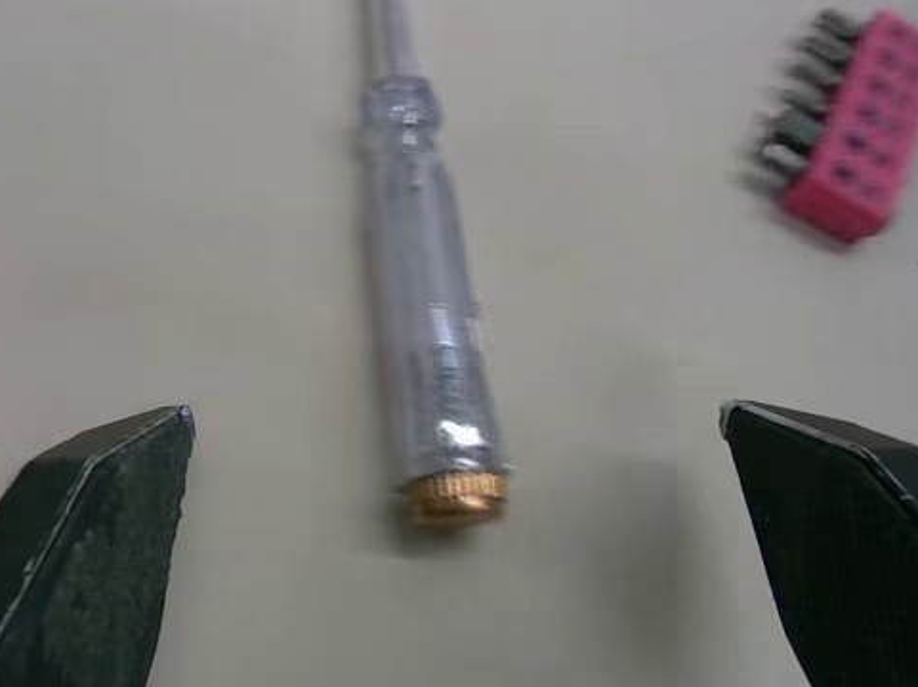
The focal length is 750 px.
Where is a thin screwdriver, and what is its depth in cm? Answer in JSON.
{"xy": [453, 468], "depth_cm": 10.6}
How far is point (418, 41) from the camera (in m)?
0.144
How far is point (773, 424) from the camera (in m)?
0.088
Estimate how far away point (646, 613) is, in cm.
10.6
